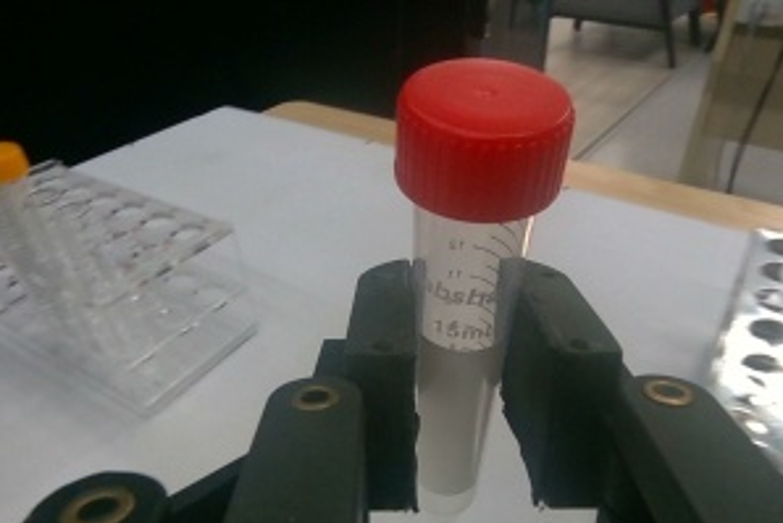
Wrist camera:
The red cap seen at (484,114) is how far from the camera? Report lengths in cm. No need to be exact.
About 6 centimeters.
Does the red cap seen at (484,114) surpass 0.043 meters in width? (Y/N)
N.
